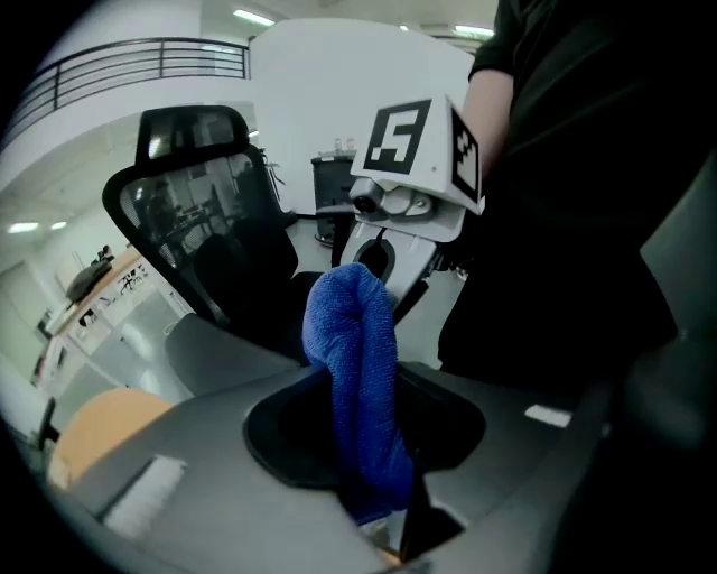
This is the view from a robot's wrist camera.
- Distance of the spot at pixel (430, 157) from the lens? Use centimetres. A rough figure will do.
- 8 cm
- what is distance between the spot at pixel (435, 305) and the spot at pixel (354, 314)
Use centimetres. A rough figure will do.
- 131 cm
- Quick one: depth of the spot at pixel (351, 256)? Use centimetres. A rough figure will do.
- 16 cm
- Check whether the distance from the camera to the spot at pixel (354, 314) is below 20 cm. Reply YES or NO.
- YES
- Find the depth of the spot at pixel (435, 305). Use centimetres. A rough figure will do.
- 125 cm
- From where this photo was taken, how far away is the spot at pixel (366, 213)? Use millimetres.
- 134 mm
